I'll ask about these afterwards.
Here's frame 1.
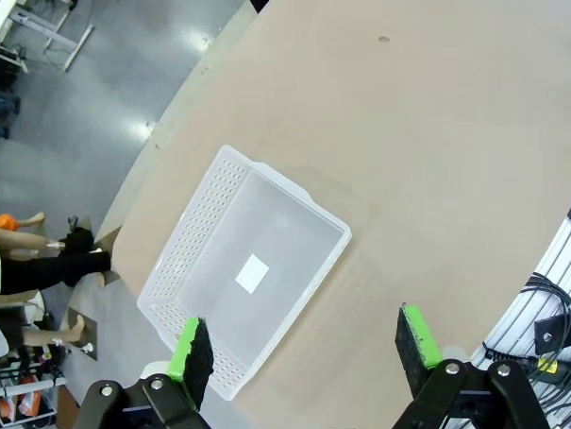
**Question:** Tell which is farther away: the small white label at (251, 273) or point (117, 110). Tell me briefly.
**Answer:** Point (117, 110) is the more distant one.

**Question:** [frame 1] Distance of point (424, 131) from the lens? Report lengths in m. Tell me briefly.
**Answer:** I'd say 0.4 metres.

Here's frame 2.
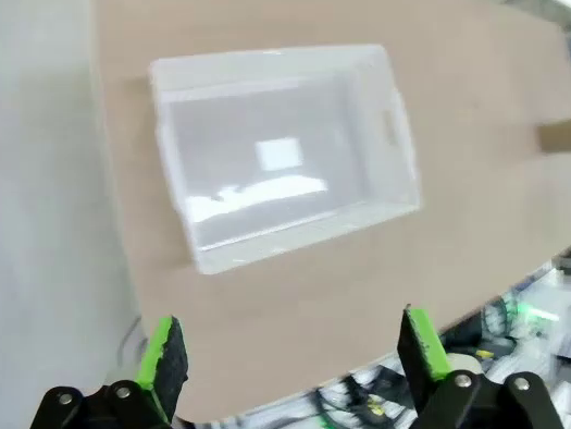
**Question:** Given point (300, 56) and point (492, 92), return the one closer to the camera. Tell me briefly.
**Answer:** The nearer one is point (300, 56).

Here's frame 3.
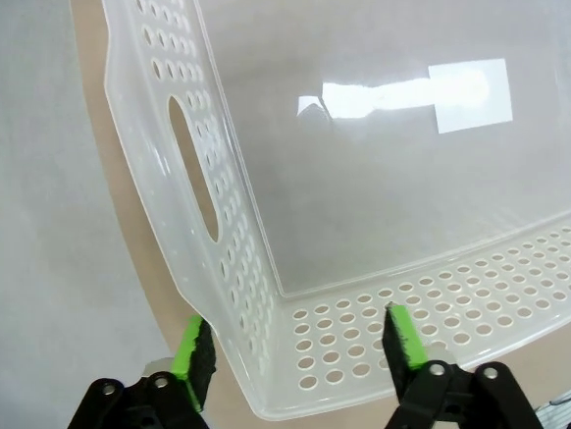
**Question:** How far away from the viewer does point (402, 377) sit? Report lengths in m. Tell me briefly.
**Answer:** Around 0.1 metres.

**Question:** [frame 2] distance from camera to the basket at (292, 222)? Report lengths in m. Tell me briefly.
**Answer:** That's 0.5 metres.

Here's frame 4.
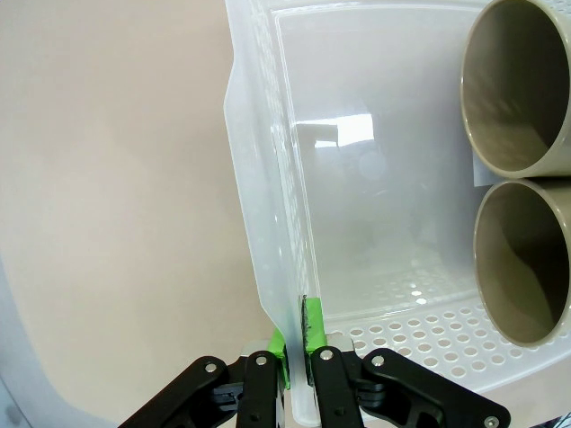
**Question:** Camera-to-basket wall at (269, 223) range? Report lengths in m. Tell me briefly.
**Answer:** That's 0.1 metres.

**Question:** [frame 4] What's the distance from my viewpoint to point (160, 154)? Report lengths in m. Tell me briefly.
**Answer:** Depth: 0.2 metres.

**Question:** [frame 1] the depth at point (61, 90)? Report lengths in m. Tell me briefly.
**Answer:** The camera is 2.3 metres from point (61, 90).

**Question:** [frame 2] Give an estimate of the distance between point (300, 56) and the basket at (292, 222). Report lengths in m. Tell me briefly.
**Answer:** Close to 0.2 metres.

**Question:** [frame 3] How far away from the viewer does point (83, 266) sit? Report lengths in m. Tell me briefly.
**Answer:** Its depth is about 1.1 metres.

